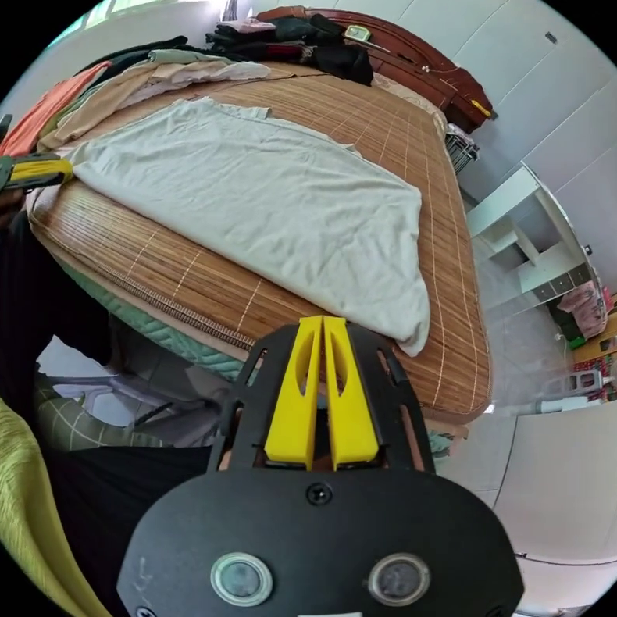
I'd like the distance from the camera to the spot at pixel (x=266, y=184). Write numbers in words. -> twenty-six centimetres
Estimate, in the real 3D scene, the distance from the spot at pixel (x=510, y=254) to the spot at pixel (x=215, y=325). Write numbers in words. -> two hundred ninety-three centimetres
Identify whichever of the spot at pixel (x=354, y=134) and the spot at pixel (x=510, y=254) lies farther from the camera. -> the spot at pixel (x=510, y=254)
What's the depth of the spot at pixel (x=427, y=375) in this frame? Write numbers in words. -> twenty centimetres
